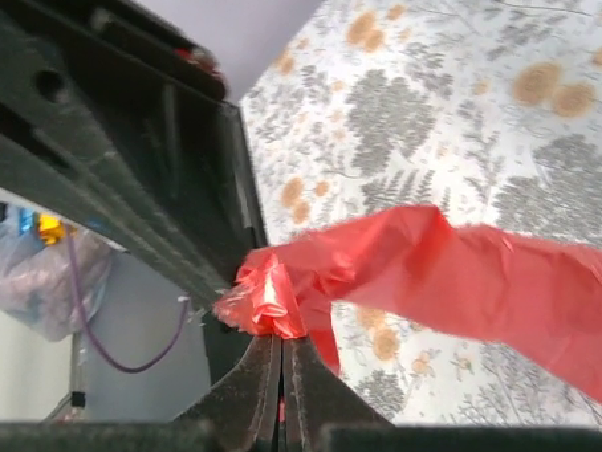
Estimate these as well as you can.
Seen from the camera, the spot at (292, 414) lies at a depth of 8.3 cm.
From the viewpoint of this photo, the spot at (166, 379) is 73.0 cm away.
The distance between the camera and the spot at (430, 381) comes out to 41.9 cm.
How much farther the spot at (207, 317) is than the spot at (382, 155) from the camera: 15.0 cm.
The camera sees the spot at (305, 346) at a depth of 12.0 cm.
